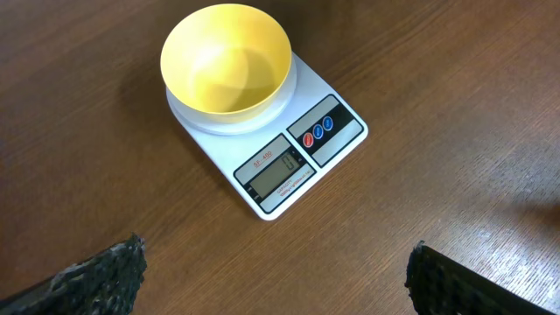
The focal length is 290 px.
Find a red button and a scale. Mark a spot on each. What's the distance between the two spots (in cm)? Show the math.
Red button: at (308, 136), depth: about 30.3 cm
Scale: at (273, 152), depth: about 29.6 cm
Gap across the image: about 4.1 cm
Depth gap = 30.3 - 29.6 = 0.7 cm
Straight-line distance = sqrt(gap across the image^2 + depth gap^2) = sqrt(4.1^2 + 0.7^2) = 4.2 cm
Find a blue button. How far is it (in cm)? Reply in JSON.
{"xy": [327, 121], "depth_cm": 30.9}
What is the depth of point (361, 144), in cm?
32.2
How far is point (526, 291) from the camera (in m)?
0.274
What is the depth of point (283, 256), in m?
0.283
